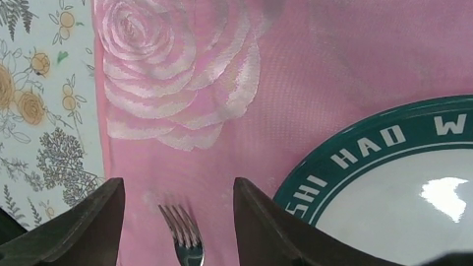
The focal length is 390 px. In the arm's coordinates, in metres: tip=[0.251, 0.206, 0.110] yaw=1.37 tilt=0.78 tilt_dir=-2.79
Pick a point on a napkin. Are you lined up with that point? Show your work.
Napkin: at (254, 33)
Where the gripper would land, going straight down: (250, 137)
Gap right in the picture ≈ 0.000 m
Gap up in the picture ≈ 0.059 m
Picture right, in the arm's axes = (cos(yaw), sin(yaw)) = (cos(1.37), sin(1.37)) = (0.199, 0.980)
Picture up, in the arm's axes = (-sin(yaw), cos(yaw)) = (-0.980, 0.199)
Move = gap right × picture right + gap up × picture up = 0.000 × (0.199, 0.980) + 0.059 × (-0.980, 0.199) = (-0.058, 0.012) m
Target = tip + move = (0.251, 0.206) + (-0.058, 0.012) = (0.193, 0.218) m
Length of the move = √((-0.058)² + 0.012²) = 0.059 m
Lined up (within 0.02 m)? 0.059 ≥ 0.02, so no
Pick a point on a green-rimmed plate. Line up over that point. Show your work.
Green-rimmed plate: at (400, 185)
Where the gripper would land, going straight down: (250, 137)
Gap right in the picture ≈ 0.079 m
Gap up in the picture ≈ -0.014 m
Picture right, in the arm's axes = (cos(yaw), sin(yaw)) = (cos(1.37), sin(1.37)) = (0.199, 0.980)
Picture up, in the arm's axes = (-sin(yaw), cos(yaw)) = (-0.980, 0.199)
Move = gap right × picture right + gap up × picture up = 0.079 × (0.199, 0.980) + (-0.014) × (-0.980, 0.199) = (0.029, 0.075) m
Target = tip + move = (0.251, 0.206) + (0.029, 0.075) = (0.280, 0.281) m
Length of the move = √(0.029² + 0.075²) = 0.080 m
Lined up before the move (within 0.02 m)? 0.080 ≥ 0.02, so no
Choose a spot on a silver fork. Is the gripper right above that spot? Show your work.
Silver fork: at (188, 244)
Where the gripper would land, going straight down: (250, 137)
Gap right in the picture ≈ -0.043 m
Gap up in the picture ≈ -0.081 m
Picture right, in the arm's axes = (cos(yaw), sin(yaw)) = (cos(1.37), sin(1.37)) = (0.199, 0.980)
Picture up, in the arm's axes = (-sin(yaw), cos(yaw)) = (-0.980, 0.199)
Move = gap right × picture right + gap up × picture up = -0.043 × (0.199, 0.980) + (-0.081) × (-0.980, 0.199) = (0.071, -0.058) m
Target = tip + move = (0.251, 0.206) + (0.071, -0.058) = (0.322, 0.148) m
Length of the move = √(0.071² + (-0.058)²) = 0.092 m
Lined up (within 0.02 m)? 0.092 ≥ 0.02, so no
